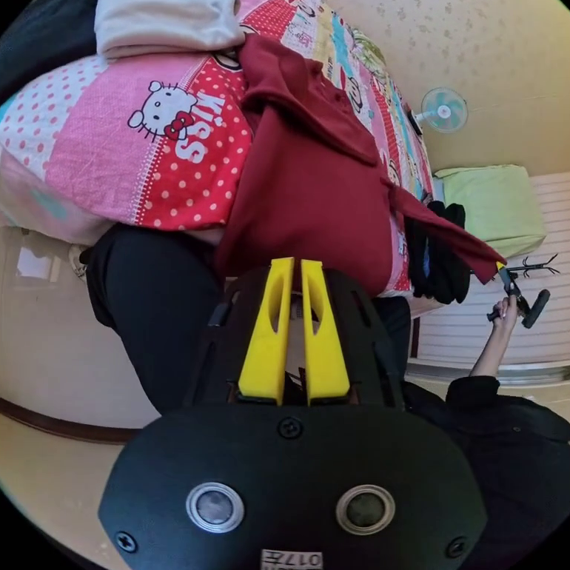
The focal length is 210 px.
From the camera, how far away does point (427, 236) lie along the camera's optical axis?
2.067ft

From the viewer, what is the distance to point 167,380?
0.694 feet

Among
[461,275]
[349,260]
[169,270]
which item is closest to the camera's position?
[169,270]

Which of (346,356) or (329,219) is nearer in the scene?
(346,356)

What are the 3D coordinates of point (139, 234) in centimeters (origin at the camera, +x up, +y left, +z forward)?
(5.3, 16.4, 19.8)

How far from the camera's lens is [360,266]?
425 millimetres

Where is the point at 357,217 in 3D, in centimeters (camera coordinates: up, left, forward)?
(13.9, -15.1, 39.9)

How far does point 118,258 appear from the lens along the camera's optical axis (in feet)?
0.632

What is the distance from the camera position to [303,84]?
278mm

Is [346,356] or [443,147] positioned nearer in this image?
[346,356]

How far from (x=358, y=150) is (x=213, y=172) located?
38.0 centimetres

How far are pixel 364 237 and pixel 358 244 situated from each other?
3.1 centimetres

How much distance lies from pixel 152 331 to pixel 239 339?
18.6 cm

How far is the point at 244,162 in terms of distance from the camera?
0.752ft

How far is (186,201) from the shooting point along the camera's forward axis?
20.9cm

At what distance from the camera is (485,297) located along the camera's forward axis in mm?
1781

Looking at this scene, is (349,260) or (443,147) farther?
(443,147)

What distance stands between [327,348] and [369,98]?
40.73 inches

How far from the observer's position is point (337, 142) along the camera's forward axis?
1.188 feet

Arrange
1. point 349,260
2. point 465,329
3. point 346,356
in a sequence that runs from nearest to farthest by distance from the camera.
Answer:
1. point 346,356
2. point 349,260
3. point 465,329

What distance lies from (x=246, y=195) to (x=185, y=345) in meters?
0.187

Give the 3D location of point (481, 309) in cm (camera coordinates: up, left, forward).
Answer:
(-35.6, -234.7, 181.2)

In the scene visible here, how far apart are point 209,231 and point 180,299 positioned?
88mm
